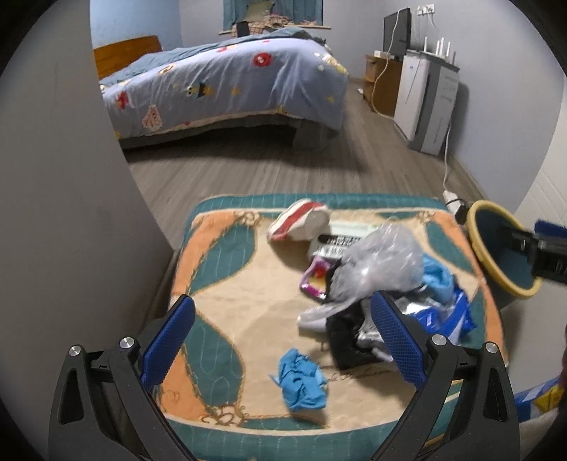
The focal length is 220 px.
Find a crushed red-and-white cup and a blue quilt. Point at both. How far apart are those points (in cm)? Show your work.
Crushed red-and-white cup: at (301, 223), depth ≈ 28.0 cm
Blue quilt: at (230, 85), depth ≈ 76.5 cm
Offset in the image plane ≈ 67.7 cm
Depth offset = 76.5 − 28.0 = 48.5 cm
Straight-line distance = √(offset in the image plane² + depth offset²) = √(67.7² + 48.5²) = 83.3 cm
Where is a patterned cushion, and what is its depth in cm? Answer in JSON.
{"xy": [220, 284], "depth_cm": 28.9}
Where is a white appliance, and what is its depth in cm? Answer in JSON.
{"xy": [425, 99], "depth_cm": 82.2}
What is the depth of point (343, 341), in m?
0.205
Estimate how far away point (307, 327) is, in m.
0.238
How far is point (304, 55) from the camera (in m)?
0.657
